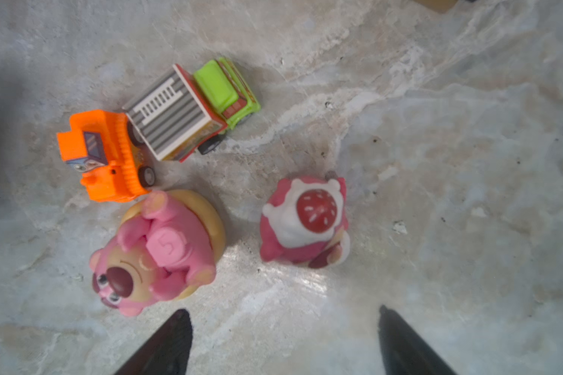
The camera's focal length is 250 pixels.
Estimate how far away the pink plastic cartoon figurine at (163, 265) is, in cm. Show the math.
Actual size ≈ 4.8 cm
Opposite edges: (130, 208), (182, 297)
Apparent size = √((182 − 130)² + (297 − 208)²) = 103 px
Distance = focal length × actual size / apparent size = 250 × 4.8 / 103 = 11.7 cm
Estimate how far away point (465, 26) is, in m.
0.13
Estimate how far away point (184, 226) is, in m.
0.12
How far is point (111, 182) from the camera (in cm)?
12.2
